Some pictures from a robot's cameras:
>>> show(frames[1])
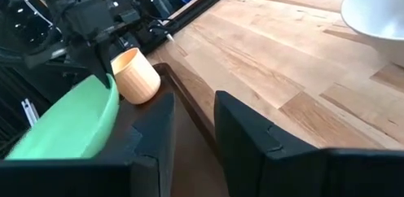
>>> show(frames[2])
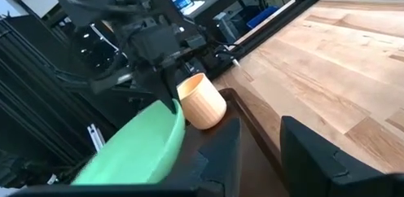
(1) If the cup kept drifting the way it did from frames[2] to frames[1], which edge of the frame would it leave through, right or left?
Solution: left
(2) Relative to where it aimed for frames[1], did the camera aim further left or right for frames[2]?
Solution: left
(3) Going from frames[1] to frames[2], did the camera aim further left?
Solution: yes
